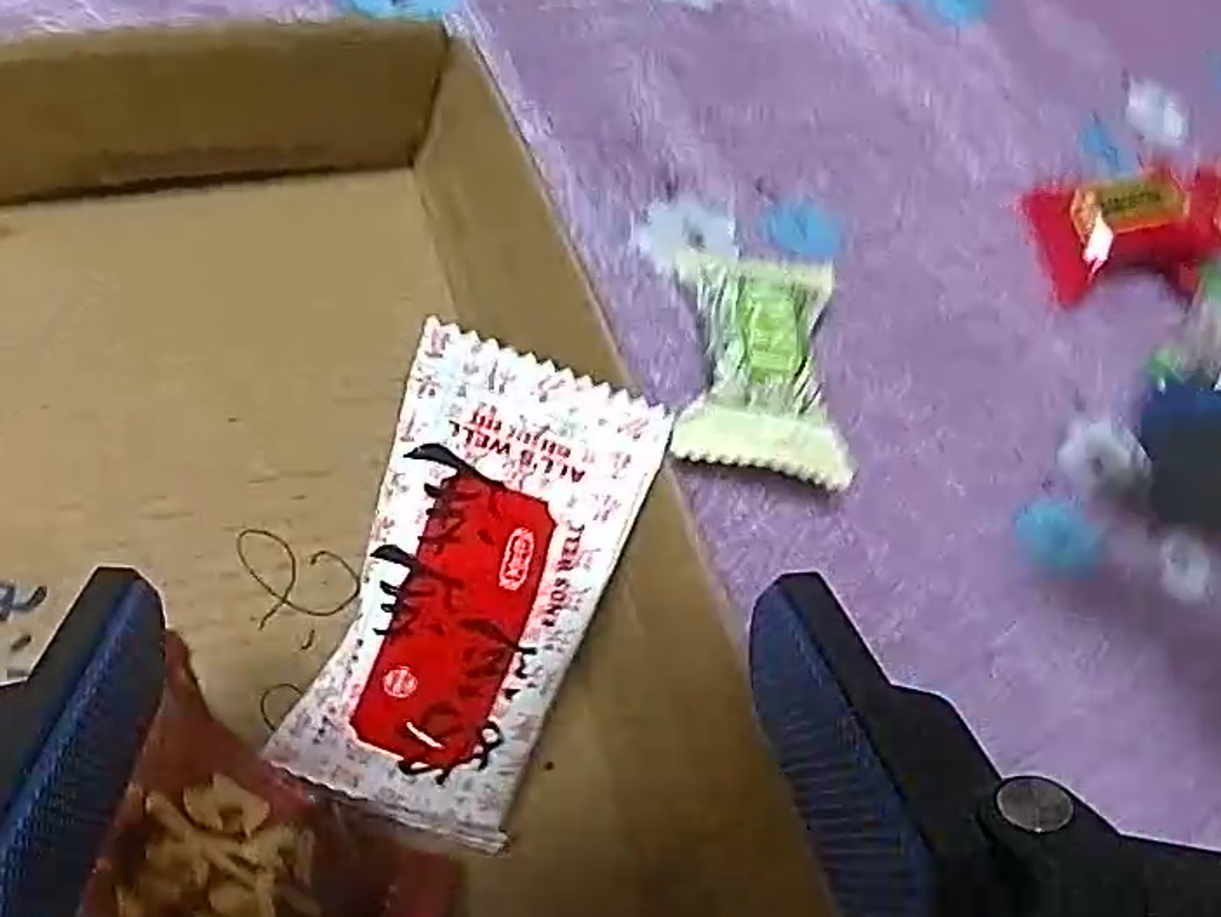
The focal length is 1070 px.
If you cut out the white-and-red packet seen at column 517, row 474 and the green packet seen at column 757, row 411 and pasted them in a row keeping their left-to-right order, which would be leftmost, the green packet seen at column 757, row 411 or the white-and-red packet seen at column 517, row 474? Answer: the white-and-red packet
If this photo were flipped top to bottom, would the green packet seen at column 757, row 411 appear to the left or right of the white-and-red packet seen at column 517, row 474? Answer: right
